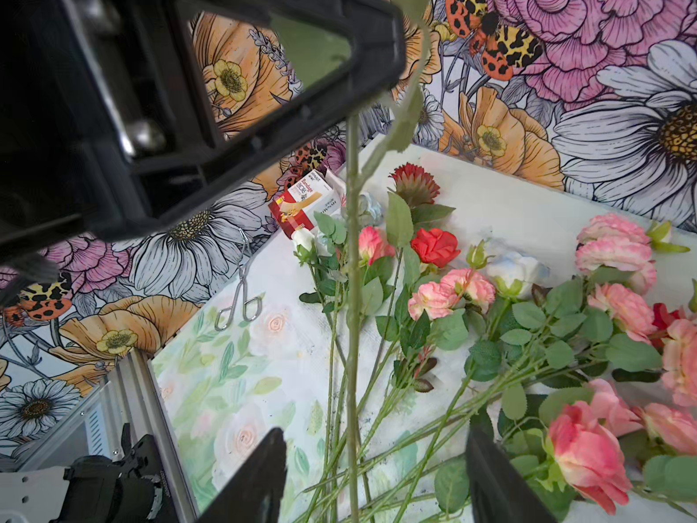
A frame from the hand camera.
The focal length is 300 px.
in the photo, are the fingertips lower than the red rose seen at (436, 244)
Yes.
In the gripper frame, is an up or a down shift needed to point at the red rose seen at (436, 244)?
It's down in the gripper's frame.
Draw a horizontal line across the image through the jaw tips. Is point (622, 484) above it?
No.
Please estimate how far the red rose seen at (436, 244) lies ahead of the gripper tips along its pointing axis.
0.363 meters.
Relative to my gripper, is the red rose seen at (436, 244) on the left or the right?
Right, I think.
